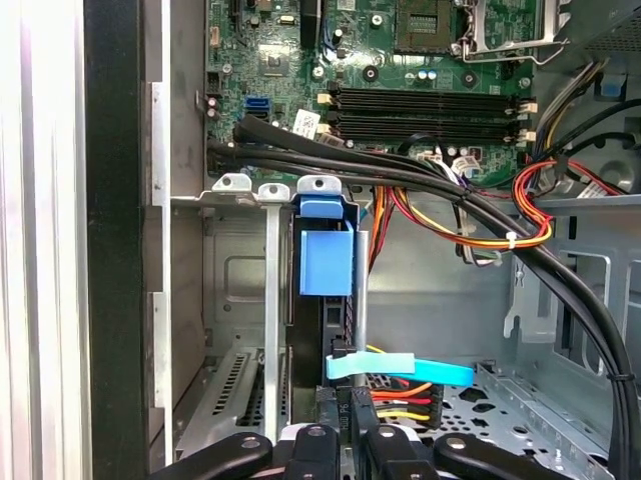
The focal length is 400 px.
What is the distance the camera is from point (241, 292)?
0.312m

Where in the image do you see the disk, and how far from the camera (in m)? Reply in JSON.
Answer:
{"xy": [328, 262], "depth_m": 0.159}

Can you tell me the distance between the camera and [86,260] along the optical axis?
0.454ft

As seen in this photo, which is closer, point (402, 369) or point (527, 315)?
point (402, 369)

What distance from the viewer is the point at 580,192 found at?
294mm

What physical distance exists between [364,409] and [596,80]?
32.7 centimetres

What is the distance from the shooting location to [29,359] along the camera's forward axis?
139 mm

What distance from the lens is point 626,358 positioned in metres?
0.192

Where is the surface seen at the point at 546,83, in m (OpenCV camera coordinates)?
(0.178, -0.127, 0.309)

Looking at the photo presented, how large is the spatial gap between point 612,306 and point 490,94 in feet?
0.555

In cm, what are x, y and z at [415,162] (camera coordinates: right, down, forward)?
(5.8, -5.0, 24.2)

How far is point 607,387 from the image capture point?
0.222 metres

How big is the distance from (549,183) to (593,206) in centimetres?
7.0

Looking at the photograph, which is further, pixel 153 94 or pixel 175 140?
pixel 175 140

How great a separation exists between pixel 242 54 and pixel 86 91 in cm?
17.6

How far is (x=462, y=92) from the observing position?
0.971ft

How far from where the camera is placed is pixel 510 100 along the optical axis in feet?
0.955

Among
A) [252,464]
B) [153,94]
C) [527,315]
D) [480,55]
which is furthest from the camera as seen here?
[480,55]
